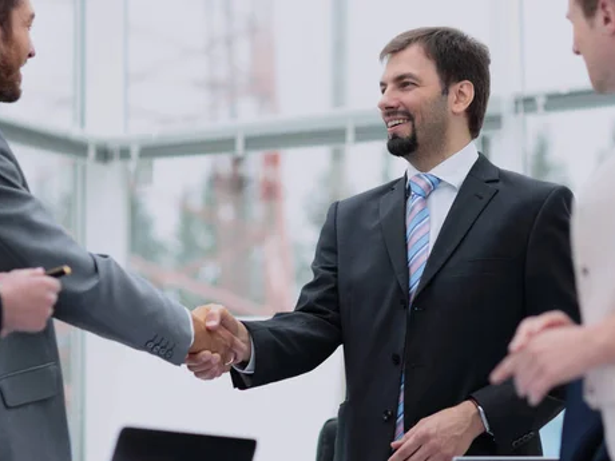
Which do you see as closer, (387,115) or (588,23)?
(588,23)

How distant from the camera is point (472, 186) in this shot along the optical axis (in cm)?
262

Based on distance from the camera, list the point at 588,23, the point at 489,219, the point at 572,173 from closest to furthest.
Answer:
the point at 588,23 < the point at 489,219 < the point at 572,173

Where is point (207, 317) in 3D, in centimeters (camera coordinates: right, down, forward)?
(-27, 24, 276)

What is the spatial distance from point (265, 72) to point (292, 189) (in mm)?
623

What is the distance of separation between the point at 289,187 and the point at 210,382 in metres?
1.06

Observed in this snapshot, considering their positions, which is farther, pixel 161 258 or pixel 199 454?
pixel 161 258

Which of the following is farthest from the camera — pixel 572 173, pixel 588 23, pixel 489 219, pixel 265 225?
pixel 265 225

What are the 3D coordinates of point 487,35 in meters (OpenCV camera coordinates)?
(0.81, -0.88, 4.52)

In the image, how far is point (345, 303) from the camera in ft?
8.73

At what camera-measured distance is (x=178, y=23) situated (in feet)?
17.6

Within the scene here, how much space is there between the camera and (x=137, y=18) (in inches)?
215

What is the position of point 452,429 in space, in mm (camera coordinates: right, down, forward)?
(334, 459, 2316)

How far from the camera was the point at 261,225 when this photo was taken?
5246 millimetres

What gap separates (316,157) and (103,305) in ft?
9.20

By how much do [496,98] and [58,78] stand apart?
90.9 inches

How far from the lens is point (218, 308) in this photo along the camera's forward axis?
2.80 m

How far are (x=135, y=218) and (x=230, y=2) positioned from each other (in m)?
1.27

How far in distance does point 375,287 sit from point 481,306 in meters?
0.29

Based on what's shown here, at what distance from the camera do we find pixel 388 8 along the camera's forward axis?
15.9 feet

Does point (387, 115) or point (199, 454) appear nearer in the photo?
point (199, 454)

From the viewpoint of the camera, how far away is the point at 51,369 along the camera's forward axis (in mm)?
2176

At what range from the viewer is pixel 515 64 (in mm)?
4438
